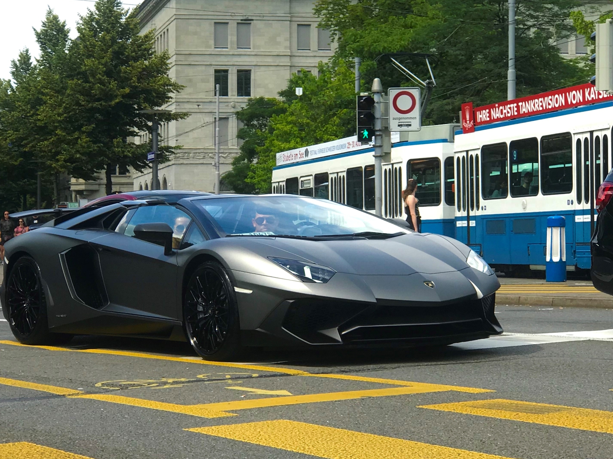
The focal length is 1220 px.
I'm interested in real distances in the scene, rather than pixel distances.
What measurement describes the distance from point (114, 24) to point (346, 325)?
48741 mm

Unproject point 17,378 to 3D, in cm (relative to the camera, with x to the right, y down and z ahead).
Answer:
(-180, 93, 752)

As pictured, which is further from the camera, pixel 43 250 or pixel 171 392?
pixel 43 250

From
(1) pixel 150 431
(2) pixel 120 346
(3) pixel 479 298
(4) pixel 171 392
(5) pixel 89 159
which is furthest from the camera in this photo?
(5) pixel 89 159

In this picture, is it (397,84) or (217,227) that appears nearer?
(217,227)

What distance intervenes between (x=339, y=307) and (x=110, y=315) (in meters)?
2.34

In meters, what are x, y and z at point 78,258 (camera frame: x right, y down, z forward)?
(-1.77, 0.22, 9.39)

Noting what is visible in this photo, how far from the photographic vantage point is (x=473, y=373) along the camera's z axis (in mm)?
7146

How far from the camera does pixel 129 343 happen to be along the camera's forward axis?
32.3 feet

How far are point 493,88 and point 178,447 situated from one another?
43551mm

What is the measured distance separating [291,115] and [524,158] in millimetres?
45073

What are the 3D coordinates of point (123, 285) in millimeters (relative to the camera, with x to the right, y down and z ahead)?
(-1353, 415, 8956)

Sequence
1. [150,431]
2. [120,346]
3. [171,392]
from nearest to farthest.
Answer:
[150,431] < [171,392] < [120,346]

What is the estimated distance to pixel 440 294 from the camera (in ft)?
25.0

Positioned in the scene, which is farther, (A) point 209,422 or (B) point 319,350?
(B) point 319,350

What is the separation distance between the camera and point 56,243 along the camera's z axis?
9.62 m

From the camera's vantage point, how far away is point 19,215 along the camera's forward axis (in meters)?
11.5

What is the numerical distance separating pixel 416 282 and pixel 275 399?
1760 mm

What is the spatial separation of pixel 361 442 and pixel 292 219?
3781 millimetres

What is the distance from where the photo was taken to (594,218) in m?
21.4

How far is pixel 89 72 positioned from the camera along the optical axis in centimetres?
5189

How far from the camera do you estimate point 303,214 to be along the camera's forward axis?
28.5 feet

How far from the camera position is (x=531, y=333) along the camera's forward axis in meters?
9.90
